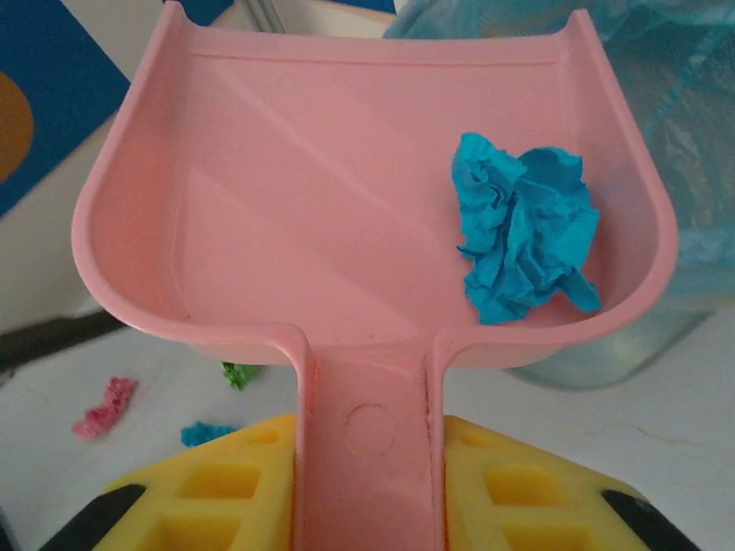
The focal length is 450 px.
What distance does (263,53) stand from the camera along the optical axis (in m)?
0.157

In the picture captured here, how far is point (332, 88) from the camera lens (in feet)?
0.510

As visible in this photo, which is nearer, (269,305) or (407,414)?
(407,414)

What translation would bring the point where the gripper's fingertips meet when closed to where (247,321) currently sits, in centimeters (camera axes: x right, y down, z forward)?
(-3.3, -2.1, 2.9)

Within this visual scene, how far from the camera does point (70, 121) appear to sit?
586mm

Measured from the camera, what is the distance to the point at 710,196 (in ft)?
1.043

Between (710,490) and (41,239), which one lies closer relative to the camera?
(710,490)

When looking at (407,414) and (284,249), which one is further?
(284,249)

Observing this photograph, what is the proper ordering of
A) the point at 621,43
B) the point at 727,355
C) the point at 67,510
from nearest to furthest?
the point at 621,43, the point at 727,355, the point at 67,510

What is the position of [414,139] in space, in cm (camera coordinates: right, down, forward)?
(1.6, -4.5, 14.9)

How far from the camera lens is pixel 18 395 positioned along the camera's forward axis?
1.954ft

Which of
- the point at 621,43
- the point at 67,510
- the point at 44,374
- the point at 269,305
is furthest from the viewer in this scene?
the point at 44,374

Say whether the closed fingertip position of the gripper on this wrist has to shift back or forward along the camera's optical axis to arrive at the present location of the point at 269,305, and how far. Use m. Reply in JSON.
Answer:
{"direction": "forward", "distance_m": 0.031}

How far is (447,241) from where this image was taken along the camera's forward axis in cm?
13.5

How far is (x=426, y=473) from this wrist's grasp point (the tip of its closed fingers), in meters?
0.021

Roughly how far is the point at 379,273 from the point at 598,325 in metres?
0.062

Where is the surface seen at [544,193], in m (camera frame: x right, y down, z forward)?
(0.048, -0.022, 0.119)

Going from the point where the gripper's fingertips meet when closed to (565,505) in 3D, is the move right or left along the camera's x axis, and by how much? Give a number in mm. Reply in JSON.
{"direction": "right", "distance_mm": 30}

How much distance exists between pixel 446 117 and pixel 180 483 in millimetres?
132

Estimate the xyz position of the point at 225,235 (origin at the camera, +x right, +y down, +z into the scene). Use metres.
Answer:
(-0.041, -0.012, 0.133)

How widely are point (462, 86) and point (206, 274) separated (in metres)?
0.107

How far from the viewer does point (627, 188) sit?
4.46 inches

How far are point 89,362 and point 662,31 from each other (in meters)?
0.692

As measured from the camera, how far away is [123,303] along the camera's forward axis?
0.291 feet

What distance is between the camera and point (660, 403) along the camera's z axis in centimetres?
39.2

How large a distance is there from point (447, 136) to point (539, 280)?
6.2cm
